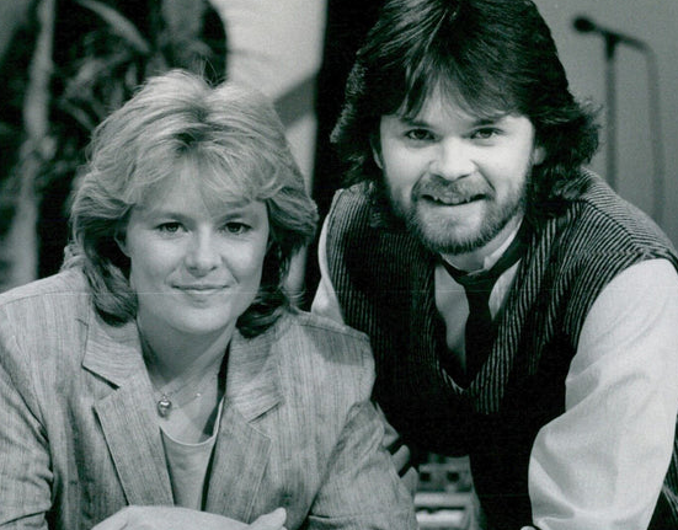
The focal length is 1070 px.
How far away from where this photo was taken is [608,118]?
251cm

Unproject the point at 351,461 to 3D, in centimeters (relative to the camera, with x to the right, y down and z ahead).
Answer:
(3, 45, 245)

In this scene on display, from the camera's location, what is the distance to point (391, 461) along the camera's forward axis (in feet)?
8.25

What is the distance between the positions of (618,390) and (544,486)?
0.89ft

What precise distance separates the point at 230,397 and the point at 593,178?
977mm

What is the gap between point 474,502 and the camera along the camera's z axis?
2.58m

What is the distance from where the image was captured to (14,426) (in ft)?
7.66

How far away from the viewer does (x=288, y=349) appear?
8.15 feet

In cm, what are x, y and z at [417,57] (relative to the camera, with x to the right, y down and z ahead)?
(18, -47, 241)

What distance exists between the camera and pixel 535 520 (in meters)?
2.39

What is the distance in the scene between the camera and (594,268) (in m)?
2.34

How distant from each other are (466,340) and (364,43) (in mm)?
731

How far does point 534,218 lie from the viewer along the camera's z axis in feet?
7.98

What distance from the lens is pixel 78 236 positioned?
98.8 inches

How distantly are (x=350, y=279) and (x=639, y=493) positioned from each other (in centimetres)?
81

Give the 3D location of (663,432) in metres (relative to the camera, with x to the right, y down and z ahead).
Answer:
(0.72, 0.37, 2.37)

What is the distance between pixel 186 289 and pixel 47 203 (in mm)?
431

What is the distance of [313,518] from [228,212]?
2.40 feet
